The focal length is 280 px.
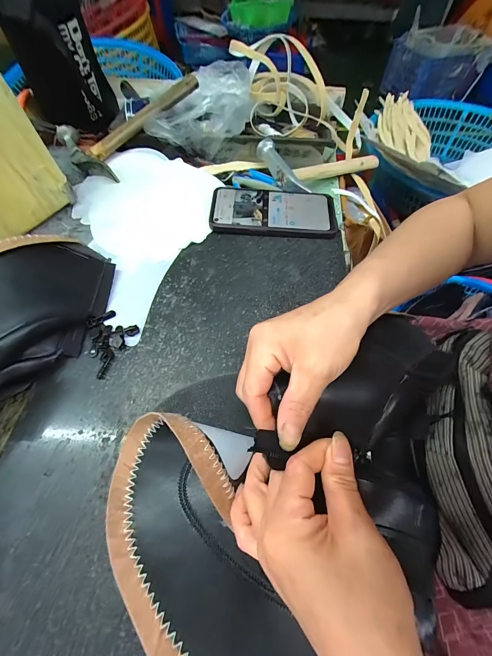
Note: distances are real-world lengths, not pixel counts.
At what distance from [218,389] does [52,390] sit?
154 millimetres

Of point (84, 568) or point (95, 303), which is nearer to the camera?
point (84, 568)

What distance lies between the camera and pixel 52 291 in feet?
0.900

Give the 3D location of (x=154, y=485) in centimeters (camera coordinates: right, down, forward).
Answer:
(-6.9, 11.9, 21.2)

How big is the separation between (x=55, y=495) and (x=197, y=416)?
0.395 ft

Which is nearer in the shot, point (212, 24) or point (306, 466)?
point (306, 466)

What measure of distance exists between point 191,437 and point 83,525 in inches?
4.38

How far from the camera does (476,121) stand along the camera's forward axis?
0.836m

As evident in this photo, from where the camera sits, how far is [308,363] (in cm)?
17.9

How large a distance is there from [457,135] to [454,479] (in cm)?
105.5

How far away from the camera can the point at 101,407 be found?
25.2cm

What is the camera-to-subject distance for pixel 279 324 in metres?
0.187

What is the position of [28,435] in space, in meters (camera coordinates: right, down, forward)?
(-0.184, 0.091, 0.238)

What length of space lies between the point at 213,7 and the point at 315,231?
2.583 metres

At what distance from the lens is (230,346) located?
0.939ft

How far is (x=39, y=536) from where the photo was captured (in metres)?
0.203

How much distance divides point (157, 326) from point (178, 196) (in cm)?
23.3

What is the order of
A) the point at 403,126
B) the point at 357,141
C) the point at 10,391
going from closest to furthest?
the point at 10,391 → the point at 357,141 → the point at 403,126

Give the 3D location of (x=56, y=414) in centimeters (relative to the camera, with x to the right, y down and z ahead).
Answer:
(-16.6, 7.6, 24.7)

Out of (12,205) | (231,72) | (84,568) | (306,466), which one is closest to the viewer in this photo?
(306,466)

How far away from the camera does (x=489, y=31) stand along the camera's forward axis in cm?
162.5

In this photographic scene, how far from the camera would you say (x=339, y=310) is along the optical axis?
0.625 feet
